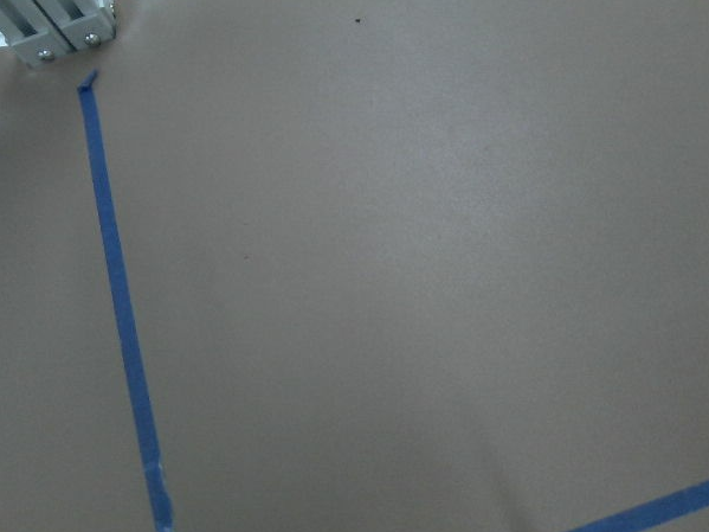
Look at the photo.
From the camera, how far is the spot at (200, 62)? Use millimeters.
364
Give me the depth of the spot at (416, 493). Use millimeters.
256
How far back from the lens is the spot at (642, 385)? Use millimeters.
261
